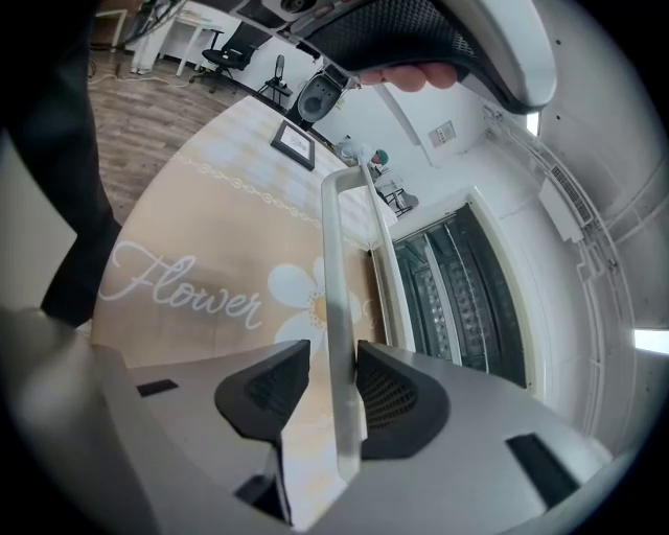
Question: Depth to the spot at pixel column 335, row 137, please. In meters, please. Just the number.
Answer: 2.452

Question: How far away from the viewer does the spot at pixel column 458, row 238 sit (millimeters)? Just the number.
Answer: 319

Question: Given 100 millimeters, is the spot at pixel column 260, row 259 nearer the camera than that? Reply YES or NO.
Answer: NO

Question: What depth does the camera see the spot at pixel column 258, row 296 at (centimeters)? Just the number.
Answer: 16.6

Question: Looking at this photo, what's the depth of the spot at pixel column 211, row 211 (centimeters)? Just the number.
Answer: 15.3

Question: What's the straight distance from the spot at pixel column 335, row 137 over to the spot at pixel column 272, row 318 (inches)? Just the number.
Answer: 131.5

